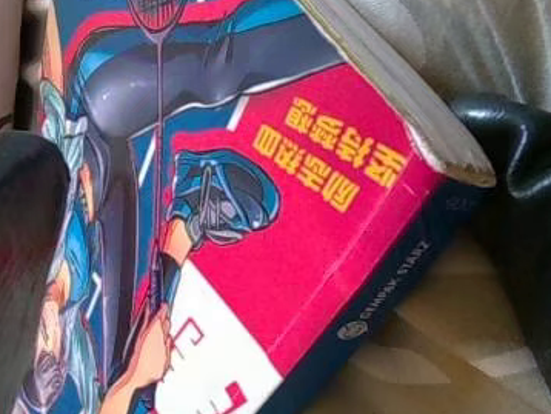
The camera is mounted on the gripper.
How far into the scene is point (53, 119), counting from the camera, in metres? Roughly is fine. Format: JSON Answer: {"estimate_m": 0.20}
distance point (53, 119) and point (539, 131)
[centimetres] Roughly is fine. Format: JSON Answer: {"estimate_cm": 16}
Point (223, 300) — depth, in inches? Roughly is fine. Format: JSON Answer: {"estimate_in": 4}
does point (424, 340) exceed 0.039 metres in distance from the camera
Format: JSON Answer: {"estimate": true}
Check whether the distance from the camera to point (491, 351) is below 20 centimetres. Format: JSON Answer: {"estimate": true}
